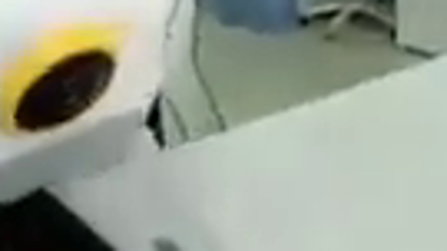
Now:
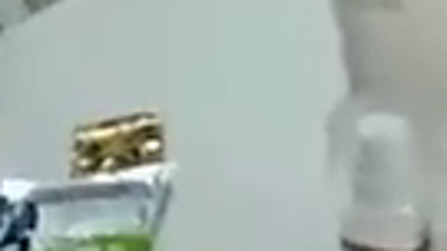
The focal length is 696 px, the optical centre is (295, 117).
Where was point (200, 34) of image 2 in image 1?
[393, 215]
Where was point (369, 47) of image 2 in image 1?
out of view
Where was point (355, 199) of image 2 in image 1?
out of view
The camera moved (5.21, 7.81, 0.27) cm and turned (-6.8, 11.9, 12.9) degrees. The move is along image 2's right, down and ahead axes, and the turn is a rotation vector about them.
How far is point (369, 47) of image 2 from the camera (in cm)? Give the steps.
Same point in image 1: out of view, so can't triangulate
Depth by eye ≈ 23.4 cm
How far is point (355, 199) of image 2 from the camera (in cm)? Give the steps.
Same point in image 1: out of view, so can't triangulate
Depth by eye ≈ 20.2 cm
